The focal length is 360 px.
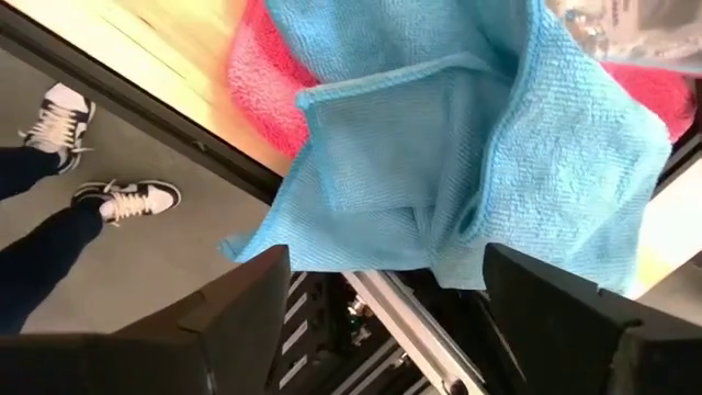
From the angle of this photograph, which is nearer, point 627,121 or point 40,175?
point 627,121

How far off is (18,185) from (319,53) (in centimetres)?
102.9

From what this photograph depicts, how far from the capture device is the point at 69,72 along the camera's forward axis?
0.193m

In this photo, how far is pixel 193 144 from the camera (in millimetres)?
221

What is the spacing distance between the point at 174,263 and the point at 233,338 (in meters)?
1.306

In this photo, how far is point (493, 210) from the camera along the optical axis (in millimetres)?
151

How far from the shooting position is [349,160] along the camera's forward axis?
0.180m

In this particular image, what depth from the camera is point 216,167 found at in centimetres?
22.8

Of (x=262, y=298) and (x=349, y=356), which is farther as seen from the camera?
(x=349, y=356)

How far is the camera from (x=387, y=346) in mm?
299

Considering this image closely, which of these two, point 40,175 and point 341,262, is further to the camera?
point 40,175

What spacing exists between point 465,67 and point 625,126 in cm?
6.8

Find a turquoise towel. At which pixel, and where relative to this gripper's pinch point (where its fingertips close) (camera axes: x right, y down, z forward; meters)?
(439,143), offset (0.030, -0.046, 0.072)

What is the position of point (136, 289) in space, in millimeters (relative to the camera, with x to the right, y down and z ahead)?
(-776, 319, 1236)

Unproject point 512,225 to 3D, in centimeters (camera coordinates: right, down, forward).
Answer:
(6.6, 1.2, 15.3)

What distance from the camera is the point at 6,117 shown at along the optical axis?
0.977 m

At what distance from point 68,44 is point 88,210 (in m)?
1.012

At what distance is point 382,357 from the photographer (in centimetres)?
30.5

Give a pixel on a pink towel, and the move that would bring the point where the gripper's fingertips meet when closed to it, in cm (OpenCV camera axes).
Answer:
(258, 77), offset (-6.6, -8.5, 8.7)
